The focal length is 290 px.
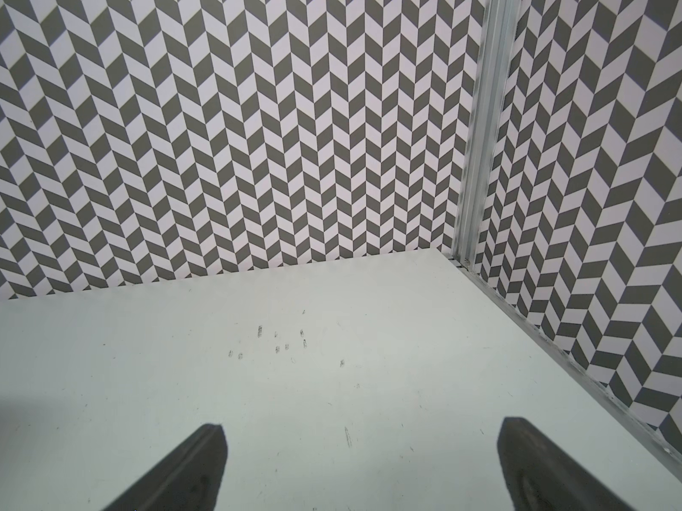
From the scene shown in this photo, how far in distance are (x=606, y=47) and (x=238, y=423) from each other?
47.3 centimetres

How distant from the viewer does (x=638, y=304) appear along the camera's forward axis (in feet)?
0.906

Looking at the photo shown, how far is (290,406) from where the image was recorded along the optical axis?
0.252m

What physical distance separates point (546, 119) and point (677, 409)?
1.001 ft

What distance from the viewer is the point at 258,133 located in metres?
0.418

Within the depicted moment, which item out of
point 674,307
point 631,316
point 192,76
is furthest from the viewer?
point 192,76

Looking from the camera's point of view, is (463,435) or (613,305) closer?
(463,435)

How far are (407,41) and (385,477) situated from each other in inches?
18.87

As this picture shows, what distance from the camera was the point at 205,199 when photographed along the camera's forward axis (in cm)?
43.9

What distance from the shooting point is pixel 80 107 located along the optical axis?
1.192ft

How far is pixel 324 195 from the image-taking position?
0.473 meters

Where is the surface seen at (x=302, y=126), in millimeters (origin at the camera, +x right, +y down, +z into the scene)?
(-56, -177, 426)

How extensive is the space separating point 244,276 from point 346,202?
20.3cm

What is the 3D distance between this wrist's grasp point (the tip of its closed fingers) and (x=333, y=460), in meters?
0.149

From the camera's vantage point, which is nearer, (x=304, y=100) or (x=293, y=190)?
(x=304, y=100)

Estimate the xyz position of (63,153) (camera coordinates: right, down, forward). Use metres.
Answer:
(-0.368, -0.125, 0.379)

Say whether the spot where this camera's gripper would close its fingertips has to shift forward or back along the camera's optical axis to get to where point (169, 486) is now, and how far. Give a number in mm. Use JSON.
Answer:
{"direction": "back", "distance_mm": 31}

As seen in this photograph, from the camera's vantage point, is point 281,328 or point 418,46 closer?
point 281,328

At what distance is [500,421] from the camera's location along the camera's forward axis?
236mm

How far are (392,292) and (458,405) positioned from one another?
0.177 m

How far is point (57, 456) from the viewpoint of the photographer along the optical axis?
0.712ft

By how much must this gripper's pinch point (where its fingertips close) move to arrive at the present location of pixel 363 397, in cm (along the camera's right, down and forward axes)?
(1.6, 6.8, 16.6)

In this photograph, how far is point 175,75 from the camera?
0.370 metres

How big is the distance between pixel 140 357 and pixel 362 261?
1.081 feet

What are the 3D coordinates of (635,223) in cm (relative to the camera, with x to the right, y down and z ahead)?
(27.8, -2.8, 27.3)

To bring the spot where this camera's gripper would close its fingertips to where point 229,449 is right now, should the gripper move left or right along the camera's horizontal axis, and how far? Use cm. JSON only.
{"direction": "left", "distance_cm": 9.2}

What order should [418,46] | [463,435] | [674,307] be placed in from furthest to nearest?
1. [418,46]
2. [674,307]
3. [463,435]
